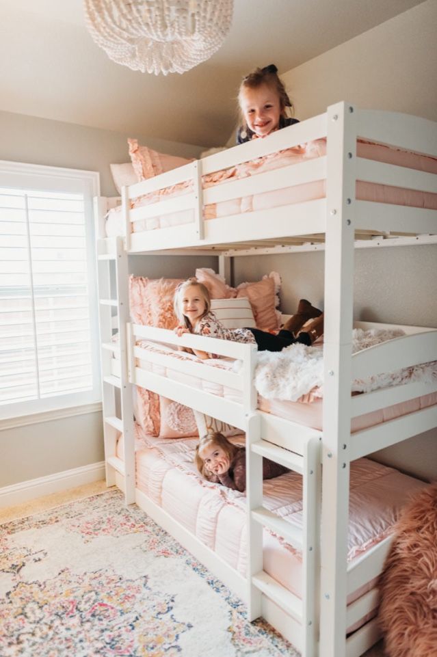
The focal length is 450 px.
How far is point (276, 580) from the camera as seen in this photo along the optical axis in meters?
1.70

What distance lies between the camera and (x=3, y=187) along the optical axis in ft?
8.47

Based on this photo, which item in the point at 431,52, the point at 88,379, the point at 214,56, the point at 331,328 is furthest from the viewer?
the point at 88,379

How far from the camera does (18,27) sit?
84.4 inches

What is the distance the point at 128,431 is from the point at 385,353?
1705 millimetres

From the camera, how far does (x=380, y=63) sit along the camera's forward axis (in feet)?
7.35

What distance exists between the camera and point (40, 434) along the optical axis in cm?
284

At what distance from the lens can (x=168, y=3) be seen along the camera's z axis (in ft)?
4.21

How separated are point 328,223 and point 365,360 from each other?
46cm

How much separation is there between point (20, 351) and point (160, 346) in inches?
35.8

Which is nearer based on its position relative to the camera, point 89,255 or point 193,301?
point 193,301

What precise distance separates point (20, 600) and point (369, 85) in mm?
2932

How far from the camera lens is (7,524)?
2520 mm

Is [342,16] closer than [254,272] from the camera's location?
Yes

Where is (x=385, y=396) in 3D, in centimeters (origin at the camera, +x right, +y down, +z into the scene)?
(58, 24, 155)

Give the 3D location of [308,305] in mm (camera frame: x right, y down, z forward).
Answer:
(513, -132, 2551)

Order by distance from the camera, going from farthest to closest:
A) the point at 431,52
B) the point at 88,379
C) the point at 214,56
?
the point at 88,379
the point at 214,56
the point at 431,52

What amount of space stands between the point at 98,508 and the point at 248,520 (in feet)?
4.27

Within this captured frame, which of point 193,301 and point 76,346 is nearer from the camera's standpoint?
point 193,301

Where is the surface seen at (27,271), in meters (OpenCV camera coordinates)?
(-1.14, -0.34, 2.68)

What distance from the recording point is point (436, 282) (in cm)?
213

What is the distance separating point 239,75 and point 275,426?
218 cm

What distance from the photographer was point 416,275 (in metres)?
2.21
